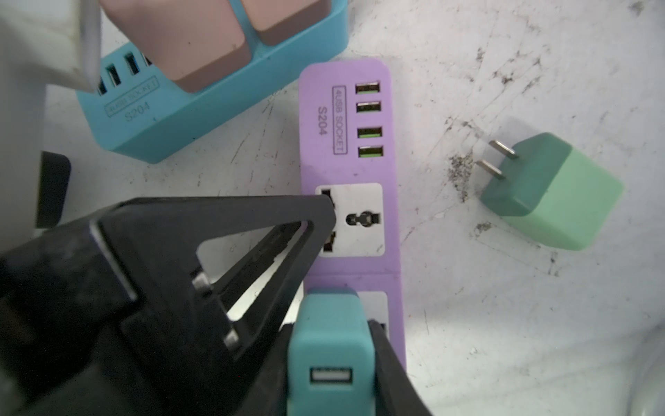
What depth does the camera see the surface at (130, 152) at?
13.8 cm
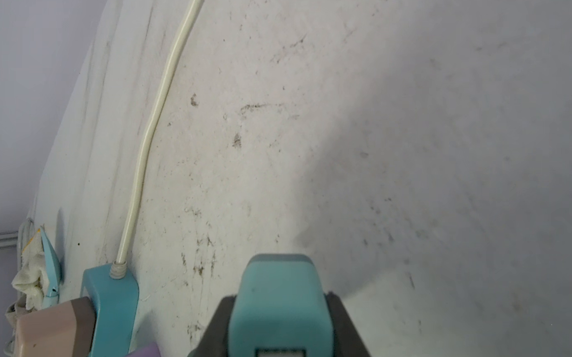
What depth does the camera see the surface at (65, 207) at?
42.0 cm
